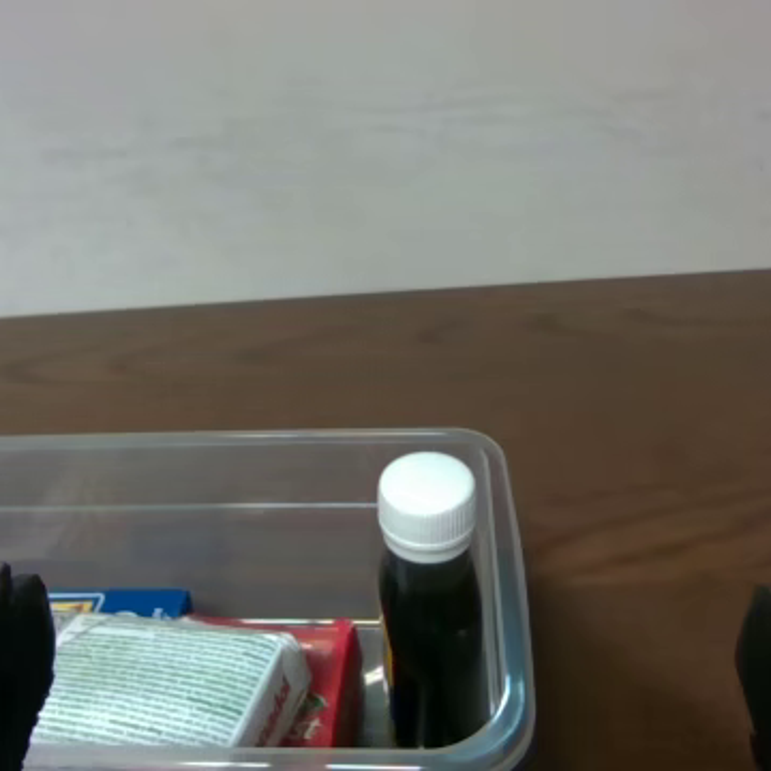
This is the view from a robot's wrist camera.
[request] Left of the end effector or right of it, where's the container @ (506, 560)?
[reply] Right.
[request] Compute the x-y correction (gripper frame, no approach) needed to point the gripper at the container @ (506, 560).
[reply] Right by 1.2 inches and down by 2.1 inches.
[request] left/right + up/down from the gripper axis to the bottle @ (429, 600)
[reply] Right by 0.4 inches and down by 2.7 inches.
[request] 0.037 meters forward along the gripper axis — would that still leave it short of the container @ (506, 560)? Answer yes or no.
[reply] Yes.
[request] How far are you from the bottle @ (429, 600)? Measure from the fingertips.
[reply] 4.3 inches.
